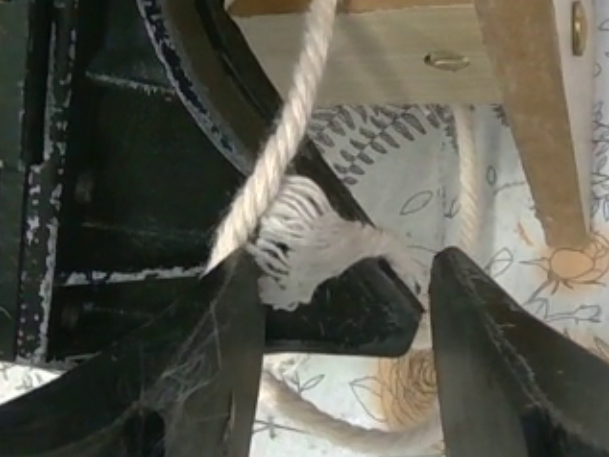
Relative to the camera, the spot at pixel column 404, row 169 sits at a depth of twenty-eight centimetres.
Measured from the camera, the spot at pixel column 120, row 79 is thirteen centimetres away.
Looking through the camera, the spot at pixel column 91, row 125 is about fourteen centimetres away.
